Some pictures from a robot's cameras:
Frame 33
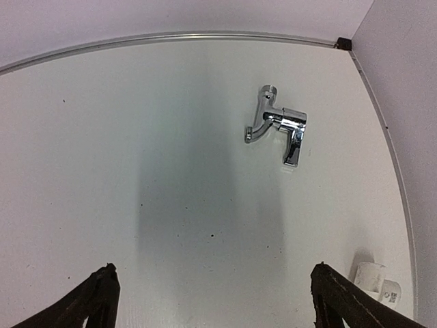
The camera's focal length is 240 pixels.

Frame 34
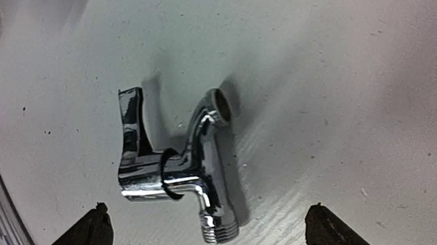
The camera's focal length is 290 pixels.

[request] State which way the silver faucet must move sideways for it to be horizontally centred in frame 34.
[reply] right
